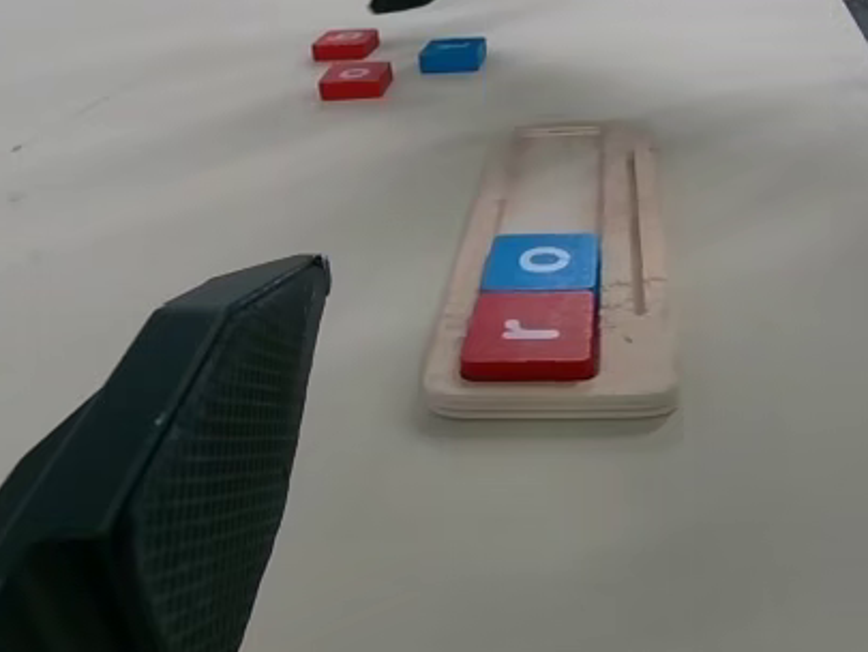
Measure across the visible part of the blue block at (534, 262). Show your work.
Physical size ≈ 3.2 cm
Endpoints: (487, 262), (599, 262)
Size in pixels = 599 - 487 = 112 px
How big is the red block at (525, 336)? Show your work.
Physical size ≈ 3.2 cm
Endpoints: (466, 336), (596, 336)
Size in pixels = 596 - 466 = 130 px
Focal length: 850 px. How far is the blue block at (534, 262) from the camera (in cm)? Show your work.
Distance = focal length · physical size / size in pixels = 850 · 3.2 / 112 = 24.3 cm
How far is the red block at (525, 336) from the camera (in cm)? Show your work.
Distance = focal length · physical size / size in pixels = 850 · 3.2 / 130 = 20.9 cm
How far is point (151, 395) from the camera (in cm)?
6.4
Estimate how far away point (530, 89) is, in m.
0.398
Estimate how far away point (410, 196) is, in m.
0.309
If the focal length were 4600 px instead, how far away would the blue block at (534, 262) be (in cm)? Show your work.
Distance = focal length · physical size / size in pixels = 4600 · 3.2 / 112 = 131.4 cm
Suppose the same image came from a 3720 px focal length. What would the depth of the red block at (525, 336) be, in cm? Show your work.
Distance = focal length · physical size / size in pixels = 3720 · 3.2 / 130 = 91.6 cm
